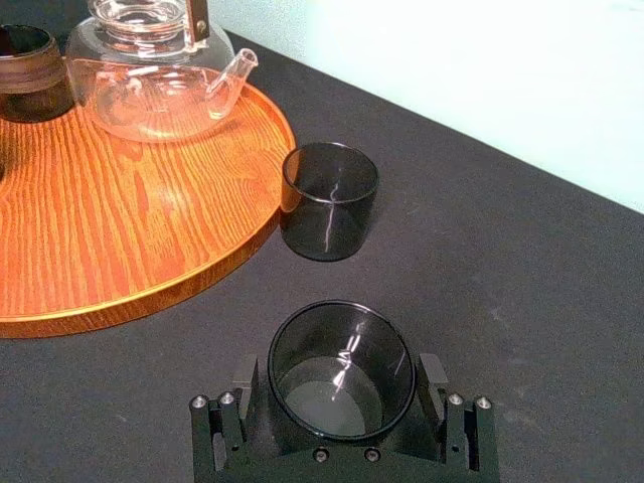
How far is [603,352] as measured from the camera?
25.5cm

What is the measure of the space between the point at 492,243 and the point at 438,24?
0.228 meters

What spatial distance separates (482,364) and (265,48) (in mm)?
471

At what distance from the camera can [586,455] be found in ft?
0.692

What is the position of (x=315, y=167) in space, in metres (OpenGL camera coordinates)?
(-0.007, 0.060, -0.296)

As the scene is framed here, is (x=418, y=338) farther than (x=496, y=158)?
No

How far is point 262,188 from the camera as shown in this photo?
1.069ft

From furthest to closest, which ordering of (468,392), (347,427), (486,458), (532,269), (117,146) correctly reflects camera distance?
1. (117,146)
2. (532,269)
3. (468,392)
4. (347,427)
5. (486,458)

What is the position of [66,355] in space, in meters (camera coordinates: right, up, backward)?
(-0.144, -0.061, -0.220)

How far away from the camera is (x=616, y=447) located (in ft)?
0.706

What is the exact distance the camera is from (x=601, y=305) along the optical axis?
0.926 feet

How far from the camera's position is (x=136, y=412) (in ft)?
0.668

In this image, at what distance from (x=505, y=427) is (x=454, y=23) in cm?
35.3

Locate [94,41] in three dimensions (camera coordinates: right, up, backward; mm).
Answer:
(-181, 162, -309)

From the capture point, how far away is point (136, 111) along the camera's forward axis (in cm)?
31.9

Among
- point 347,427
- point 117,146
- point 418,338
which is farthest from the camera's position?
point 117,146

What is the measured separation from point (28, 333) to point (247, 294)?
0.123m

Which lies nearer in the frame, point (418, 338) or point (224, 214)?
point (418, 338)

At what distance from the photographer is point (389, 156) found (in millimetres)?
380

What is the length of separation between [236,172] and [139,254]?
0.110m

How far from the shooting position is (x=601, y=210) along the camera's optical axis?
0.356m

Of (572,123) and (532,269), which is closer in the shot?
(532,269)
